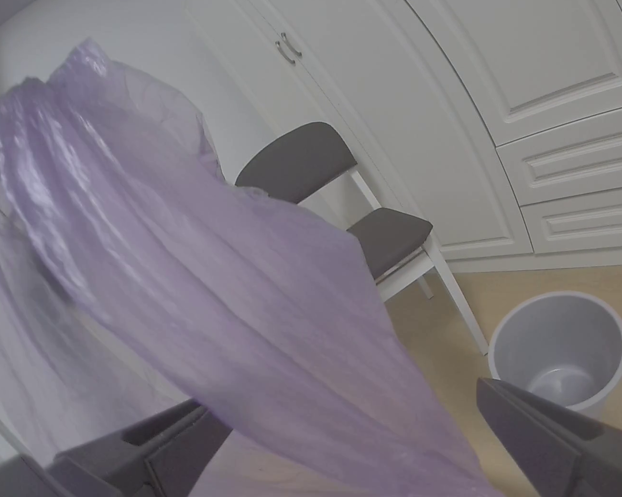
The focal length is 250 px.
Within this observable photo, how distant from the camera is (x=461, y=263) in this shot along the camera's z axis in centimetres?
83.5

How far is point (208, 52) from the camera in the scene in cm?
100.2

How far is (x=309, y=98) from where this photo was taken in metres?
0.824

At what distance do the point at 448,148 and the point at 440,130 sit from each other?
0.058 m

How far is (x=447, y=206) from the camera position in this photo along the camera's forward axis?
72.2cm

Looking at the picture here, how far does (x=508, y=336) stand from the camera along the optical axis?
347 millimetres

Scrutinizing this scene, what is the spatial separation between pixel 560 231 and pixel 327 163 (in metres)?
0.721

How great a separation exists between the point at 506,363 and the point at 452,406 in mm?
251

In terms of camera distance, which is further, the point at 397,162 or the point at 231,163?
the point at 231,163

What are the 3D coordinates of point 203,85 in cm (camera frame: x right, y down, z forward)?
(-52.1, -74.9, 101.5)

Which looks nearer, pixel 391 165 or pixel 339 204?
pixel 391 165

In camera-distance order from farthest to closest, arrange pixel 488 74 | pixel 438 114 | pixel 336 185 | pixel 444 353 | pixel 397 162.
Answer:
pixel 336 185 → pixel 397 162 → pixel 444 353 → pixel 438 114 → pixel 488 74

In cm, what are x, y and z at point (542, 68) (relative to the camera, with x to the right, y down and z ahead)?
(44.9, -38.7, 29.9)

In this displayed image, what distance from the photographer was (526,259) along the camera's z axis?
608 millimetres

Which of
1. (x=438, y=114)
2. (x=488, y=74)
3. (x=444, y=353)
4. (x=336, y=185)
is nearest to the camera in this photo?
(x=488, y=74)

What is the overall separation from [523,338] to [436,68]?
0.644 meters

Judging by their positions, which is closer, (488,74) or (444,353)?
(488,74)

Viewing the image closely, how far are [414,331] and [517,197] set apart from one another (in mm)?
566

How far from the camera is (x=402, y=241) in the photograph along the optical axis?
1.474 ft

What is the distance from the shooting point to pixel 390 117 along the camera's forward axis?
26.00 inches

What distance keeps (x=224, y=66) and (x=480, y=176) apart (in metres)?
1.176

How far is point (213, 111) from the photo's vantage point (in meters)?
1.037

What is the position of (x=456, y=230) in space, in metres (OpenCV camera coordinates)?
(0.495, -0.066, 0.751)
